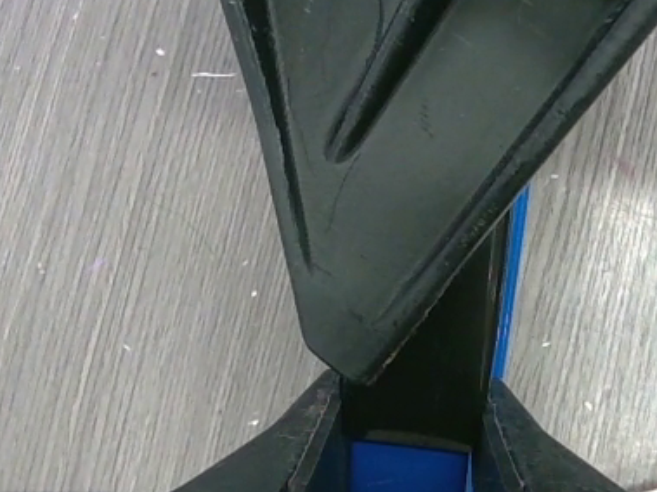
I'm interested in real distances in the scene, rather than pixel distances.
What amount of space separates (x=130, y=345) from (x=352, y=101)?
0.602 feet

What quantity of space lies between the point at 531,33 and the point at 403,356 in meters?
0.058

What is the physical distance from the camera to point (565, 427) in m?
0.203

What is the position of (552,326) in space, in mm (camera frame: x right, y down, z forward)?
(72, 26, 211)

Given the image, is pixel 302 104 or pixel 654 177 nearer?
pixel 302 104

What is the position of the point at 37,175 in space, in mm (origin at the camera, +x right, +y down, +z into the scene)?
(-110, -26, 278)

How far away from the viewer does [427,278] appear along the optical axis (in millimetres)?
96

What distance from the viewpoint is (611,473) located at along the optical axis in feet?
0.644

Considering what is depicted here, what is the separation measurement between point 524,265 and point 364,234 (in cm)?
13.3

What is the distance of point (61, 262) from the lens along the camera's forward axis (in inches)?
10.51

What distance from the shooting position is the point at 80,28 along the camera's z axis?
288 mm

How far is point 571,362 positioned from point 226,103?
15.5cm

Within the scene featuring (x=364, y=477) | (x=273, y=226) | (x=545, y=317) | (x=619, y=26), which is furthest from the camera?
(x=273, y=226)

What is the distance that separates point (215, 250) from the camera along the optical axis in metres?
0.251

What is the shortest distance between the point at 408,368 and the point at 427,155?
4.2 centimetres

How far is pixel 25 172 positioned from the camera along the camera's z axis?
0.280 meters

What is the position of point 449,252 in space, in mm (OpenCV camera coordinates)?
(17, 1, 93)

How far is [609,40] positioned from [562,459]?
5.5 centimetres

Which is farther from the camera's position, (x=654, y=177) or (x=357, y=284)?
(x=654, y=177)

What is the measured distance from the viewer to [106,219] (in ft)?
0.872

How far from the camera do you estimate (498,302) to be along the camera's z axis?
114 millimetres

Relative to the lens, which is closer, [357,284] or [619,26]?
[619,26]

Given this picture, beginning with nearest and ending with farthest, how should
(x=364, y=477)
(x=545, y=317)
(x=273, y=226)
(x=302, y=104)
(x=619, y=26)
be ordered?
(x=619, y=26) → (x=302, y=104) → (x=364, y=477) → (x=545, y=317) → (x=273, y=226)
